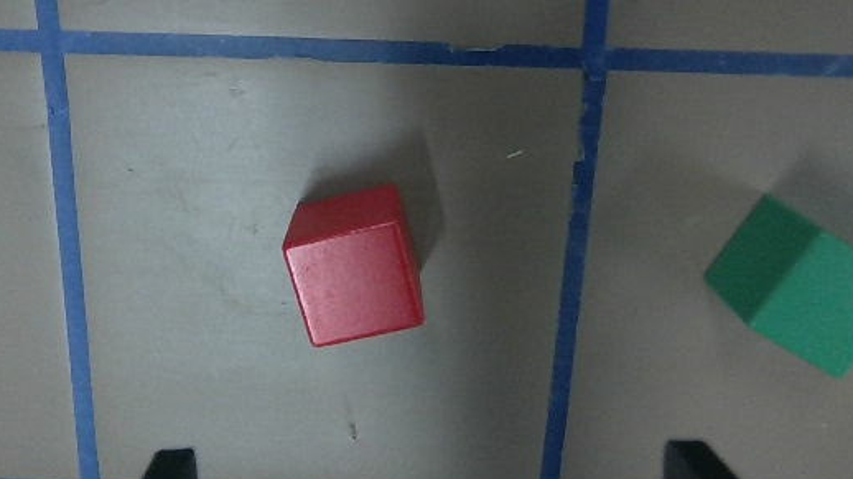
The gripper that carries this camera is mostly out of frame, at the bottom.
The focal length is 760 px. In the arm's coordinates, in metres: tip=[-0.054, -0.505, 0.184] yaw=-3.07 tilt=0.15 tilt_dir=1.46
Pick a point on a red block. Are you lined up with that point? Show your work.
Red block: pixel (348, 242)
Going straight down, the gripper lands at: (407, 229)
Gap right in the picture ≈ -0.024 m
Gap up in the picture ≈ -0.003 m
Picture right, in the arm's axes = (cos(yaw), sin(yaw)) = (cos(-3.07), sin(-3.07)) = (-0.997, -0.072)
Picture up, in the arm's axes = (-sin(yaw), cos(yaw)) = (0.072, -0.997)
Move = gap right × picture right + gap up × picture up = -0.024 × (-0.997, -0.072) + (-0.003) × (0.072, -0.997) = (0.024, 0.005) m
Target = tip + move = (-0.054, -0.505) + (0.024, 0.005) = (-0.030, -0.500) m
Distance to move = √(0.024² + 0.005²) = 0.025 m
Lined up (within 0.02 m)? 0.025 ≥ 0.02, so no
